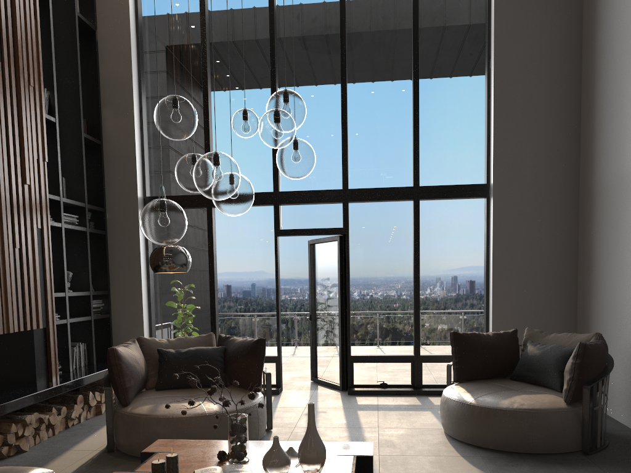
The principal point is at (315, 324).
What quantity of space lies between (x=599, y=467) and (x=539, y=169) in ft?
11.8

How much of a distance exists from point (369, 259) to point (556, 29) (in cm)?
327

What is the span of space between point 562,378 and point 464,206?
2709mm

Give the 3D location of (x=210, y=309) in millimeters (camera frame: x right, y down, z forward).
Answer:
(-1341, -189, 6884)

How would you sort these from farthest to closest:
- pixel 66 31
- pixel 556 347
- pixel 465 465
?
pixel 66 31, pixel 556 347, pixel 465 465

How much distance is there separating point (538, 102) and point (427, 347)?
3.08m

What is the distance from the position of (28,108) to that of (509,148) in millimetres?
5016

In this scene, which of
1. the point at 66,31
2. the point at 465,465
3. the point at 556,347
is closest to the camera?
the point at 465,465

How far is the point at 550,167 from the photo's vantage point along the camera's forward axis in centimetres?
615

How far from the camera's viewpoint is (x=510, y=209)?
6231 millimetres

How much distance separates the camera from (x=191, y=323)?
7.04 metres

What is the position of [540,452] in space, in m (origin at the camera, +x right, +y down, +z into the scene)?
(1.77, 1.01, 4.24)

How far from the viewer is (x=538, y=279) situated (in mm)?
6260

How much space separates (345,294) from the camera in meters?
6.78

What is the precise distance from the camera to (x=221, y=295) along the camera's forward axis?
22.8ft

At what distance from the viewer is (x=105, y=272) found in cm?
678

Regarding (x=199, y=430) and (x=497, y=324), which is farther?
(x=497, y=324)

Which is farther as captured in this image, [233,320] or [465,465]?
[233,320]

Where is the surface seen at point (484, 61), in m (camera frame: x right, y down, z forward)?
(1.99, -3.11, 6.38)

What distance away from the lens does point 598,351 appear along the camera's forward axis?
4305 mm

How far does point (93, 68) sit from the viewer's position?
659cm

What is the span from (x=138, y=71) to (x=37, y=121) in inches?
81.3
